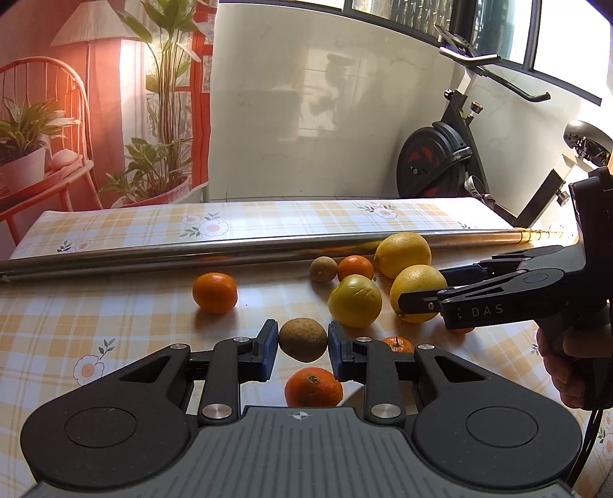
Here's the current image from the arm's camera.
With the spot at pixel (483, 351) set to zero depth, the spot at pixel (295, 60) sits at 82.5 cm.
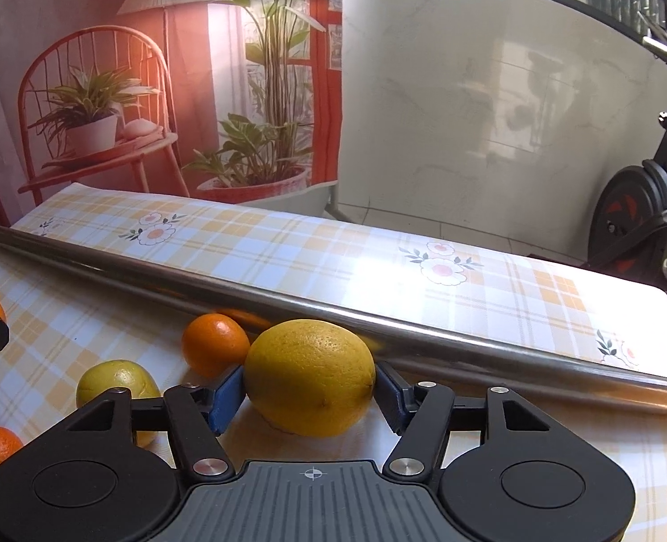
With the spot at pixel (351, 438) set to zero depth, the spot at pixel (108, 164) sits at 52.1 cm.
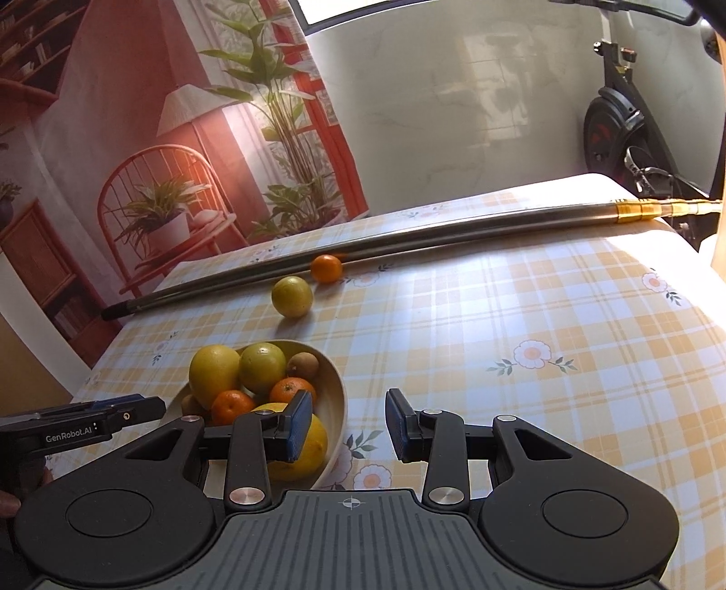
With the spot at pixel (460, 461) set to zero depth, the spot at pixel (346, 44) sits at 95.9 cm.
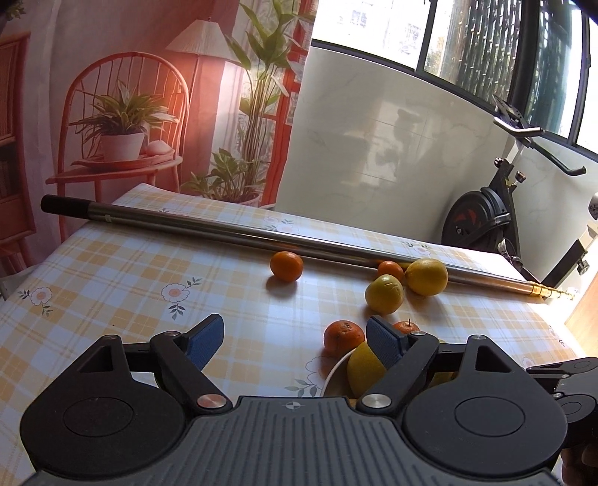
With the spot at pixel (309, 232) set to zero depth, the spot at pixel (285, 93) sits at 52.2 cm.
